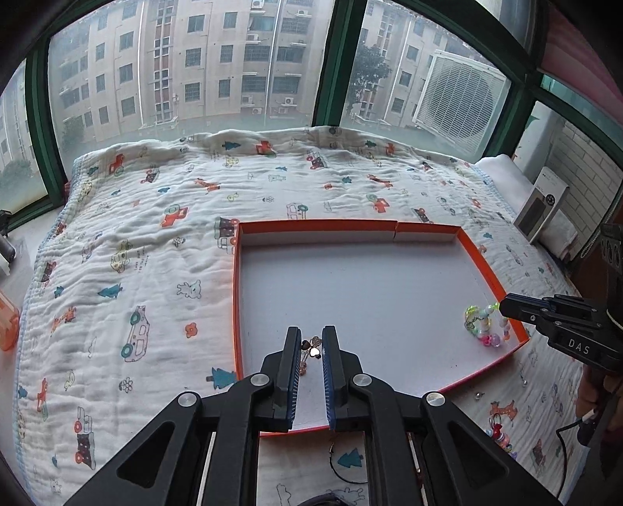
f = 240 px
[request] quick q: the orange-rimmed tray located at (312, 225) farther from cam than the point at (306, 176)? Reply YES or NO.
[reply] NO
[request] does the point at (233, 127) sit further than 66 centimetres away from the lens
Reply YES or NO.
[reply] NO
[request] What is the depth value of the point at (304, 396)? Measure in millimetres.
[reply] 162 millimetres
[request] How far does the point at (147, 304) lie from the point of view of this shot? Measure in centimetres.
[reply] 18.6 centimetres
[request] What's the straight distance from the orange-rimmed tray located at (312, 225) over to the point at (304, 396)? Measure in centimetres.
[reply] 16.8 centimetres
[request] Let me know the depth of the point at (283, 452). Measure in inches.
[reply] 5.2 inches
